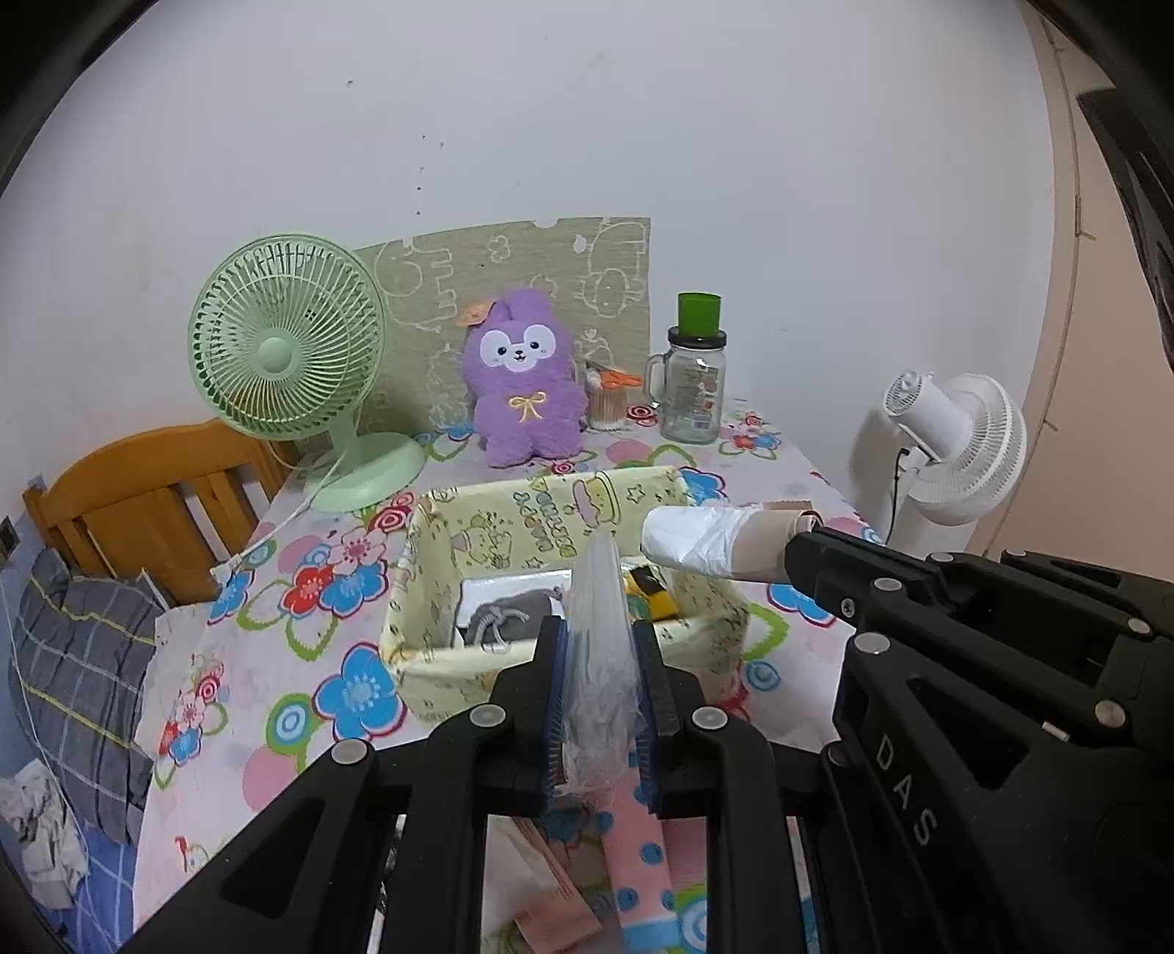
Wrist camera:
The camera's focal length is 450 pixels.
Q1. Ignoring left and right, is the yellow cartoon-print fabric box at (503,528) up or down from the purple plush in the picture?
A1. Down

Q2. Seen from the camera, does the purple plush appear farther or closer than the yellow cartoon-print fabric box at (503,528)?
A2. Farther

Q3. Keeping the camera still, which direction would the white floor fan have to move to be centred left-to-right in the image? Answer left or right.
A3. Left

